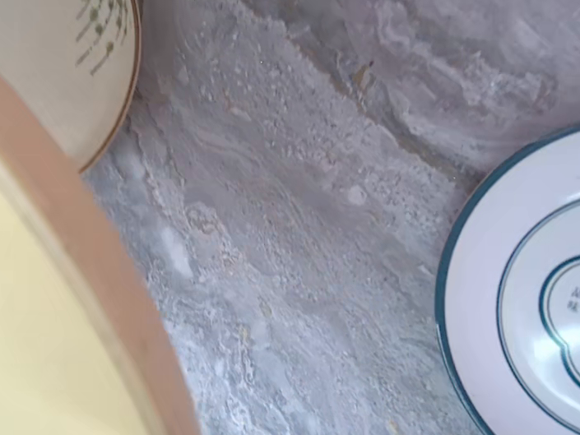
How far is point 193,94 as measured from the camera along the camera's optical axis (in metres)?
0.335

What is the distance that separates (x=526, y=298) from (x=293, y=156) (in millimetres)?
139

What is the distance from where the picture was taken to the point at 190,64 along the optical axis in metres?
0.334

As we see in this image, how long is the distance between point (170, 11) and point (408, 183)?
0.173m

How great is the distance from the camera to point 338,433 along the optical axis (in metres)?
0.337

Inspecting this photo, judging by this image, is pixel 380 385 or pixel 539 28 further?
pixel 380 385

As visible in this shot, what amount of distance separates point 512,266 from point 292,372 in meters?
0.132

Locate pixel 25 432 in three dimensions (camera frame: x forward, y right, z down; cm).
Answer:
(11.6, -5.8, 4.4)

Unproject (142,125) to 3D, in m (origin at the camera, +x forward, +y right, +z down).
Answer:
(0.340, -0.095, -0.056)

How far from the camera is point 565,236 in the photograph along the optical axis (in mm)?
307

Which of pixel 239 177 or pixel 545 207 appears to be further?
pixel 239 177

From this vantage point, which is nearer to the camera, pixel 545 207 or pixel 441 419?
pixel 545 207

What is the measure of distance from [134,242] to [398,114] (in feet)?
0.574

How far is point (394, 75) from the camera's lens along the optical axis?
0.318m

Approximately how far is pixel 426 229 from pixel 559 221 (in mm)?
63

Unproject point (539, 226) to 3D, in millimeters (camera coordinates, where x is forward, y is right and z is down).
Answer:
(308, 123, 3)

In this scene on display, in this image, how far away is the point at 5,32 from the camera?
34.3 centimetres

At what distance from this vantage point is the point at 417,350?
0.327 m

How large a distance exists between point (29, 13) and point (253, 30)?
0.153m

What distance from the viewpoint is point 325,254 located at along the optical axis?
33.0cm

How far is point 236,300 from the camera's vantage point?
13.35 inches
